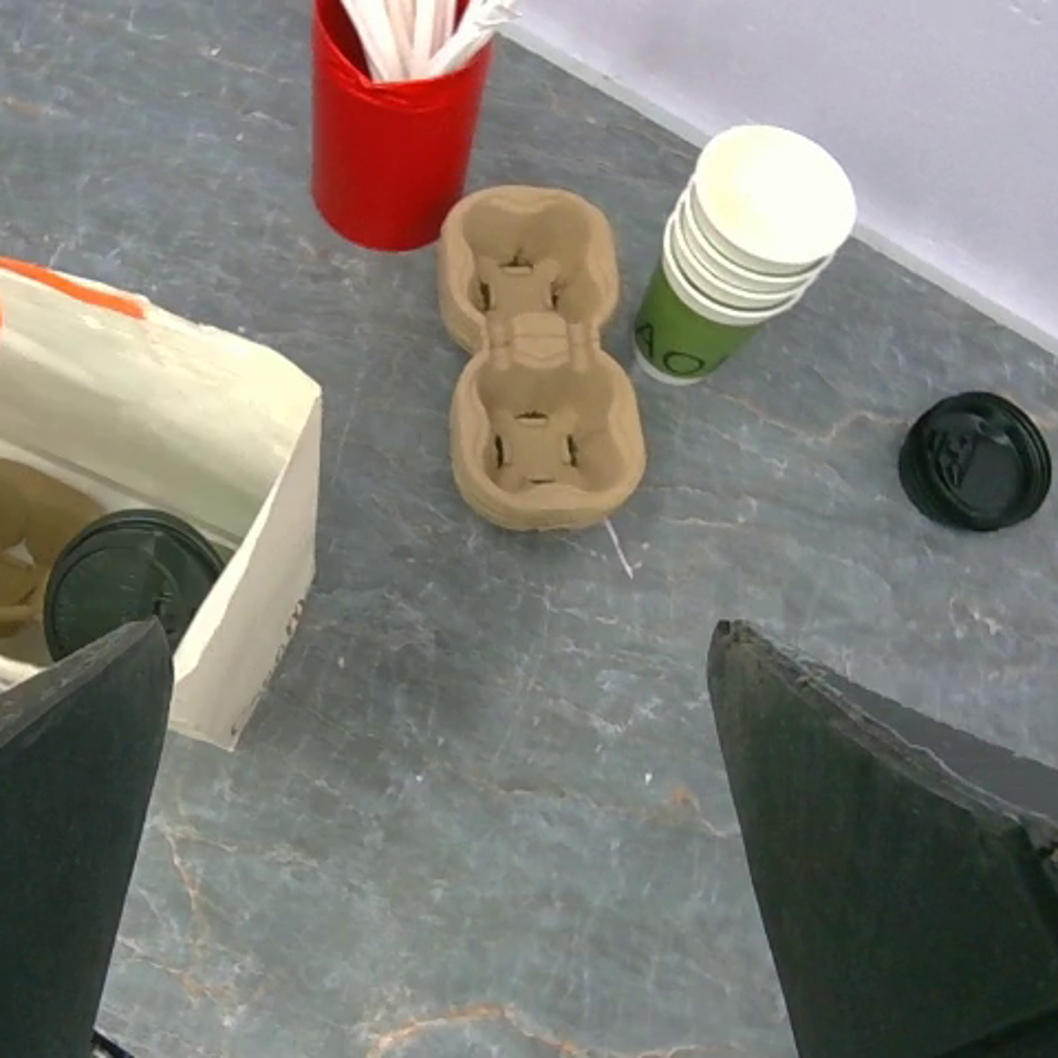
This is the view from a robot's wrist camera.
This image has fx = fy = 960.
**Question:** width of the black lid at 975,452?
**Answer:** roughly 9.6 cm

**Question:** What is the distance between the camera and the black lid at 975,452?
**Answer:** roughly 62.9 cm

